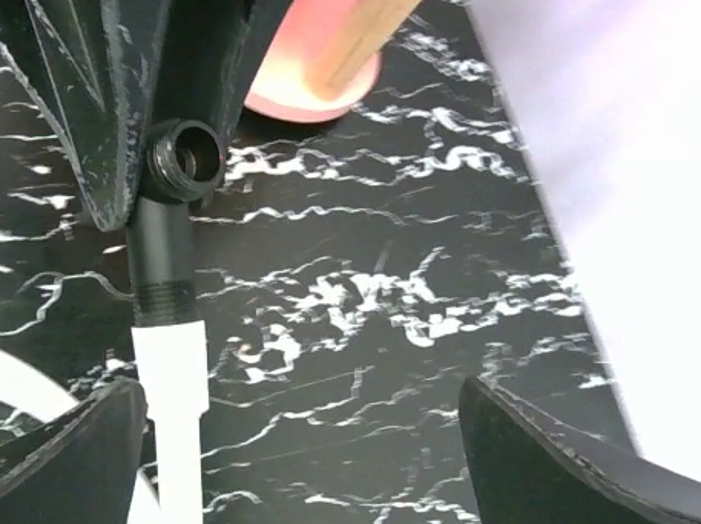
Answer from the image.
depth reading for the spot at <519, 469> (cm) = 10
depth order the spot at <267, 178> vs the spot at <664, 245> - farther = spot at <664, 245>
more distant: the spot at <483, 108> or the spot at <319, 146> = spot at <483, 108>
the spot at <514, 285> camera depth (cm) = 52
the spot at <348, 446> z-depth (cm) = 36
3D dist the spot at <267, 178> to the spot at <514, 285> (cm) = 23
